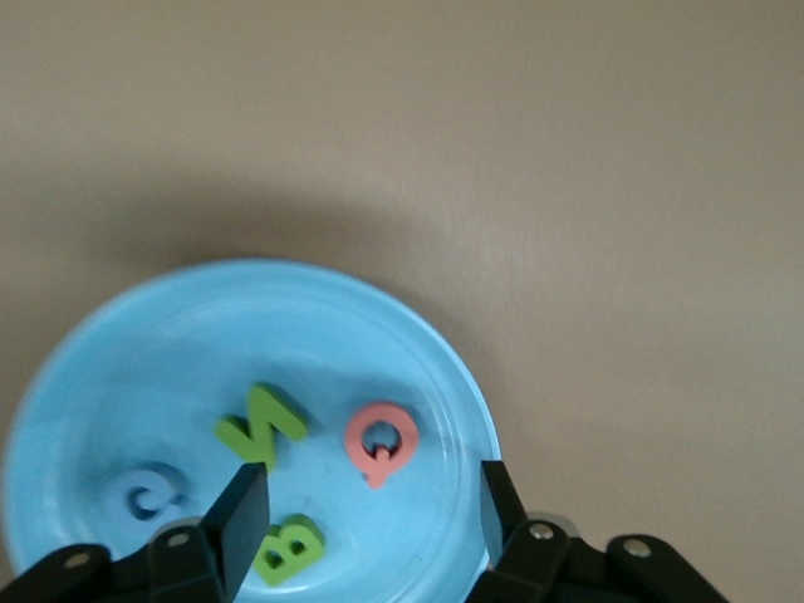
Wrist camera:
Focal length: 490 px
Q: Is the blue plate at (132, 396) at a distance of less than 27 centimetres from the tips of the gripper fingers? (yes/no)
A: yes
